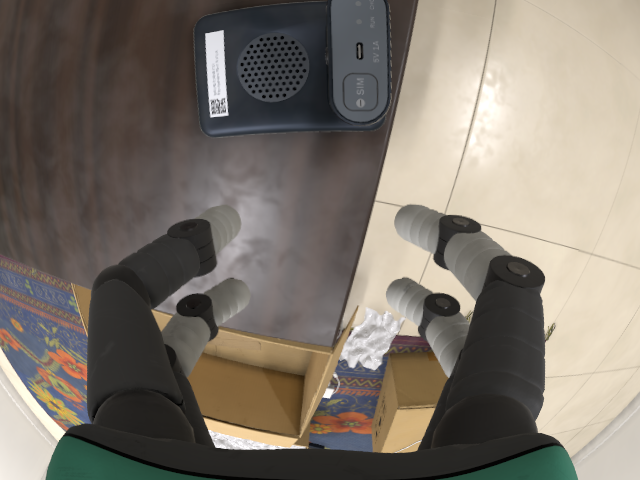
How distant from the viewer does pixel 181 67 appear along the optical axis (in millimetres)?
200

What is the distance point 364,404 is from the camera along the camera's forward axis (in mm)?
1072

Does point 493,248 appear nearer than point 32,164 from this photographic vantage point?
Yes

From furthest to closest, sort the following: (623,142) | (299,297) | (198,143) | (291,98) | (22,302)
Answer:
(22,302)
(623,142)
(299,297)
(198,143)
(291,98)

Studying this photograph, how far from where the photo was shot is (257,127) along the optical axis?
20.0cm

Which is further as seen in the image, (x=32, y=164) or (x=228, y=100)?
(x=32, y=164)

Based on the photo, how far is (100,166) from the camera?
0.237 m

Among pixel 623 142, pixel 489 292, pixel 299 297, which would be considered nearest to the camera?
pixel 489 292

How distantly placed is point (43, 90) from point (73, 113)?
5.8 centimetres

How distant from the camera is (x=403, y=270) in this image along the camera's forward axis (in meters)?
0.801

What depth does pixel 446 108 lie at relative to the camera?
614 mm

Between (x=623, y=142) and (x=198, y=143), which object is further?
(x=623, y=142)

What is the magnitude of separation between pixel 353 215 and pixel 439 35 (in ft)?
1.864

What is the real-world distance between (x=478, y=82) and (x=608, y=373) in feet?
5.551

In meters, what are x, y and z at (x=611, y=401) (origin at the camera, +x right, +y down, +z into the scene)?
(1.946, 1.078, 1.200)

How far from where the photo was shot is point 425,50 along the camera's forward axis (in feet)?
1.836

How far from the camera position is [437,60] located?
0.567 metres

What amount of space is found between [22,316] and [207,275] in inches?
65.77

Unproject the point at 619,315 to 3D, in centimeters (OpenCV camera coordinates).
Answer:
(130.1, 32.8, 86.6)

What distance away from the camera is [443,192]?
27.62 inches

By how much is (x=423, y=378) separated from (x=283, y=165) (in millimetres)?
835

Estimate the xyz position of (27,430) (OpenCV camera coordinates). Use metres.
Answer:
(-2.831, 1.844, 1.605)

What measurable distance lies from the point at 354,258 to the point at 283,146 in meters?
0.112
